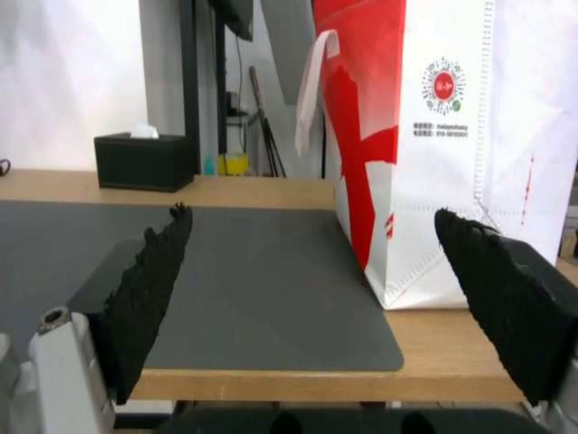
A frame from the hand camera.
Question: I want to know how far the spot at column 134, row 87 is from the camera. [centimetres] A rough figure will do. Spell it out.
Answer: eighty-four centimetres

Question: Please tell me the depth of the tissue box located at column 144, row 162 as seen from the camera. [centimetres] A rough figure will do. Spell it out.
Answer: seventy centimetres

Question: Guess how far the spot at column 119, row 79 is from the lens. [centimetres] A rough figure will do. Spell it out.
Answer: eighty-four centimetres

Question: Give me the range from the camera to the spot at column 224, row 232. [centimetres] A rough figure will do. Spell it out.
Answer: fifty-three centimetres

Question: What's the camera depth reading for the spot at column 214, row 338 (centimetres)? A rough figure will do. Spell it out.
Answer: thirty-two centimetres

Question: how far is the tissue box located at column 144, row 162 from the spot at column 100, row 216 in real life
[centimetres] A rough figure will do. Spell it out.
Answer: sixteen centimetres

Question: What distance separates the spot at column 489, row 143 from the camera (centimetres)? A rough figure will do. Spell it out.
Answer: thirty-two centimetres

